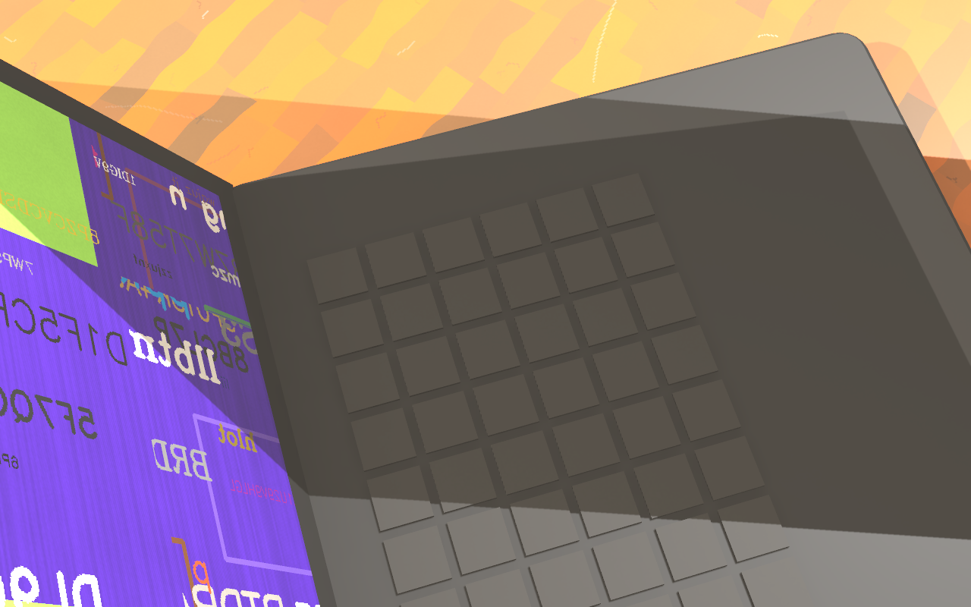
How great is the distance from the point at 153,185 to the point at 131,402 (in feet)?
0.28

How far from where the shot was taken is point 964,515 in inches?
15.58

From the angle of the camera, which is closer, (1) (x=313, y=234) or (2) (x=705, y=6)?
(1) (x=313, y=234)

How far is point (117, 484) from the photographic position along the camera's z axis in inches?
12.74

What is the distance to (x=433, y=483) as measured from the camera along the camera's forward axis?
0.40 meters

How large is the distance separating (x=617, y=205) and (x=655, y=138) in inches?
1.16

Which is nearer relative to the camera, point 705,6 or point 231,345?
point 231,345

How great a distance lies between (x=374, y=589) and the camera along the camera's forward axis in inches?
15.25

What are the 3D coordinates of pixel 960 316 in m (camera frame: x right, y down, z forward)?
(0.147, 0.004, 0.424)

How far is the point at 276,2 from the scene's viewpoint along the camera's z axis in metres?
0.49

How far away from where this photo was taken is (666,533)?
0.39m

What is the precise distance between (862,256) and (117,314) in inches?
9.02

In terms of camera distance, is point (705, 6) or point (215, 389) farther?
point (705, 6)

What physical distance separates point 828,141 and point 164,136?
8.80 inches

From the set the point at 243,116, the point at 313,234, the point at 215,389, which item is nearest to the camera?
the point at 215,389

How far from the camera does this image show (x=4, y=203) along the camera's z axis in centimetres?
33.5

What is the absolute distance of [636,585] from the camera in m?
0.39

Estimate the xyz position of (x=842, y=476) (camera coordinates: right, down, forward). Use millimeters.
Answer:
(105, 51, 401)

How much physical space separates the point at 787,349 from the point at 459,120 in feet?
0.45

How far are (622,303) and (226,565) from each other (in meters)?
0.15

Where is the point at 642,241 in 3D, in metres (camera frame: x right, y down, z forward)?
(0.050, -0.020, 0.435)

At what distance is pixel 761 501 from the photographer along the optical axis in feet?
1.30

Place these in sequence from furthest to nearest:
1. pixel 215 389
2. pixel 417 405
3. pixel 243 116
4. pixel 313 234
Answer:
pixel 243 116
pixel 313 234
pixel 417 405
pixel 215 389
